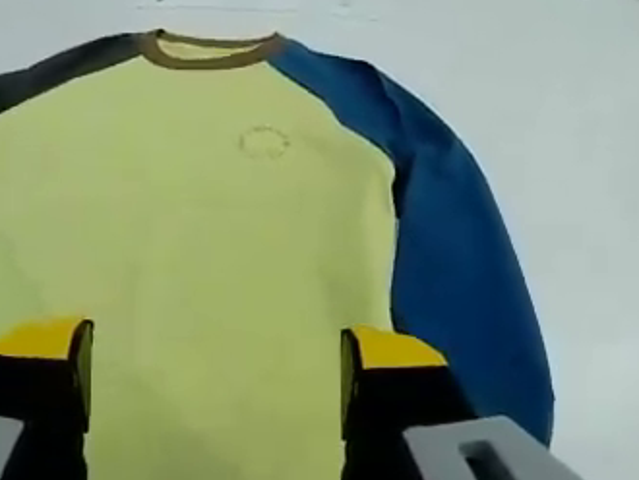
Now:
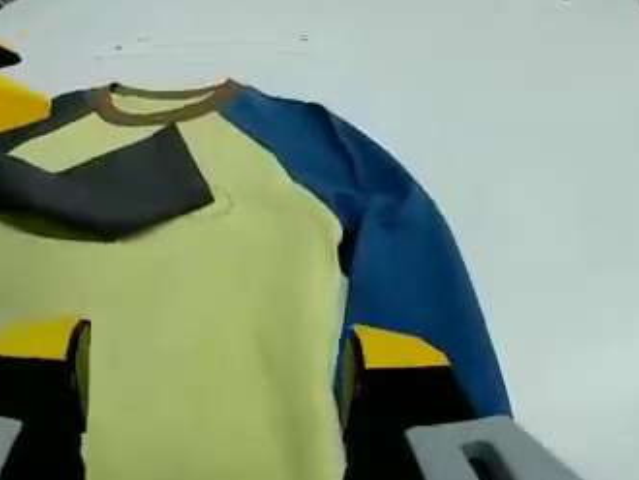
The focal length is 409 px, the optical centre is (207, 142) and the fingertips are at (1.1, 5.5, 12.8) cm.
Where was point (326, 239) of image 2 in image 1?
[380, 179]
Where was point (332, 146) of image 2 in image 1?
[380, 99]
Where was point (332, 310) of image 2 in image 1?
[386, 250]
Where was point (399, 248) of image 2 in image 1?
[443, 199]
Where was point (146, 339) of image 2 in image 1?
[199, 276]
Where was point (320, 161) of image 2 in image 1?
[369, 111]
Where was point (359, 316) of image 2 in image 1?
[407, 261]
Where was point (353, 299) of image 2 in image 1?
[403, 242]
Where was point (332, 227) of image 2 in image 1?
[385, 168]
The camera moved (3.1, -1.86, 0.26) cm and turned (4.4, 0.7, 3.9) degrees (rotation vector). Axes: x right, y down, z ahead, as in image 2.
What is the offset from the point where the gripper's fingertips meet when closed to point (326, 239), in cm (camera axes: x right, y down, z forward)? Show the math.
Same point in image 1: (380, 179)
Lens distortion: too large to triangulate
Estimated depth ≈ 20.5 cm
Right of the camera ≈ 6.3 cm
Down from the camera ≈ 5.1 cm
Offset = (right, down, depth) - fingertips = (6.3, 5.1, 20.5) - (1.1, 5.5, 12.8) = (5.2, -0.4, 7.7) cm
Between the fingers? no
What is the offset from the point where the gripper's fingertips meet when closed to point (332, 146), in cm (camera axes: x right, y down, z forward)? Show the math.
Same point in image 1: (380, 99)
Lens distortion: too large to triangulate
Estimated depth ≈ 27.6 cm
Right of the camera ≈ 8.7 cm
Down from the camera ≈ 0.3 cm
Offset = (right, down, depth) - fingertips = (8.7, 0.3, 27.6) - (1.1, 5.5, 12.8) = (7.6, -5.2, 14.8) cm
Between the fingers? no
